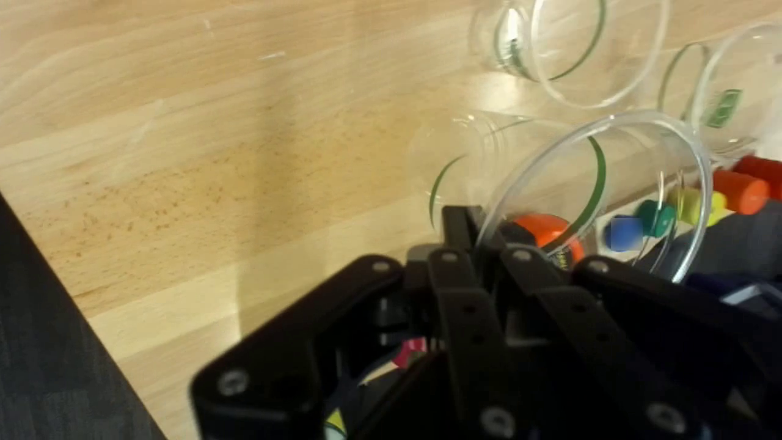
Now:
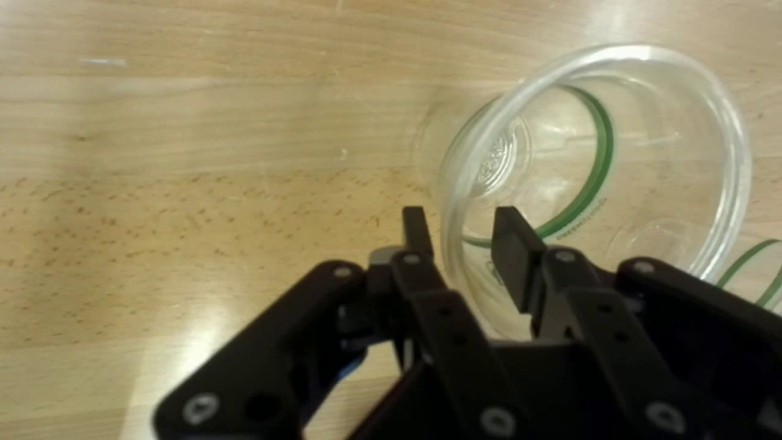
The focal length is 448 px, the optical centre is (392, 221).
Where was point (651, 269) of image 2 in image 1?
on the gripper
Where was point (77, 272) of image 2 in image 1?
[277, 221]
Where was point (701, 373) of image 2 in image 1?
on the gripper
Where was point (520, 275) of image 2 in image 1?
on the gripper
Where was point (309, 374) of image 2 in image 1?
on the gripper
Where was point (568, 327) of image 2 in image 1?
on the gripper
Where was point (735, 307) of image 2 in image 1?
on the gripper
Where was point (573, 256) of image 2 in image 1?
on the gripper
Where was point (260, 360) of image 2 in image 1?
on the gripper
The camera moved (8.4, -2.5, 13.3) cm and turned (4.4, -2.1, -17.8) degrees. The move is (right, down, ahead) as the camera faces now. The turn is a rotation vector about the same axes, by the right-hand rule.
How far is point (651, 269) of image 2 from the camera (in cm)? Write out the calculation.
In image 1: it moves with the camera, so can't triangulate
Estimated depth ≈ 11.8 cm
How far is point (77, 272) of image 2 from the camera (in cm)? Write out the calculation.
In image 1: (277, 221)
Lens distortion: small
Corrected for the turn = (277, 221) rotated by (-4.4, 2.1, 17.8) degrees = (294, 222)
Shift in x = 294 − 77 = 217 px
Pixels from centre = 294 − 392 = -98 px
Depth = (focal length × move right − pixels from centre × move ahead) ÷ shift = (448 × 8.4 − (-98) × 13.3) ÷ 217 = (3763.2 − (-1303.4)) ÷ 217 = 5066.6 ÷ 217 = 23.3 cm
